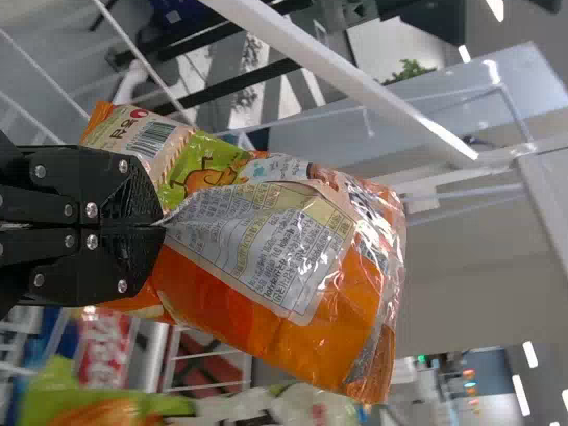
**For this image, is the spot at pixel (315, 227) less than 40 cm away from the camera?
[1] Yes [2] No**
[1]

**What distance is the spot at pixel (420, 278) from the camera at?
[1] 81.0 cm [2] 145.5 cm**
[2]

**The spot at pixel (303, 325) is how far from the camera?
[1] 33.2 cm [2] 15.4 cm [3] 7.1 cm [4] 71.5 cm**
[2]

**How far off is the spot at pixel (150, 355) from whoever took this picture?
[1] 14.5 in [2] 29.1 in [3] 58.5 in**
[1]

